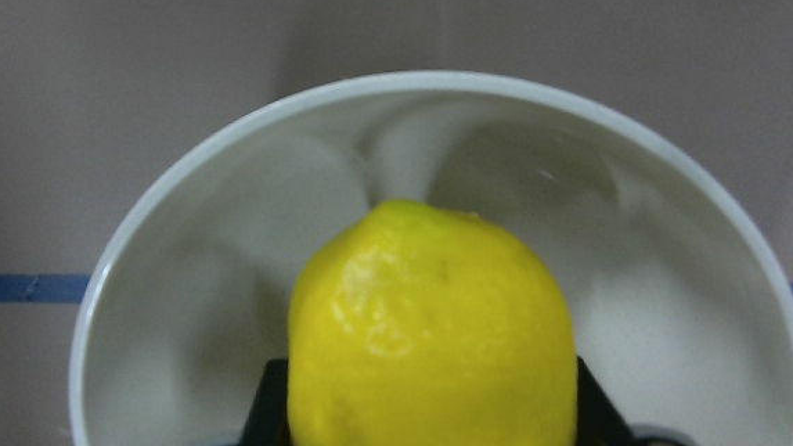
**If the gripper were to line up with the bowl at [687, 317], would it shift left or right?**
Right.

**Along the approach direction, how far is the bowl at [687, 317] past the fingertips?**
0.019 m.

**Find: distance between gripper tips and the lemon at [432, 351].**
0.035 m.

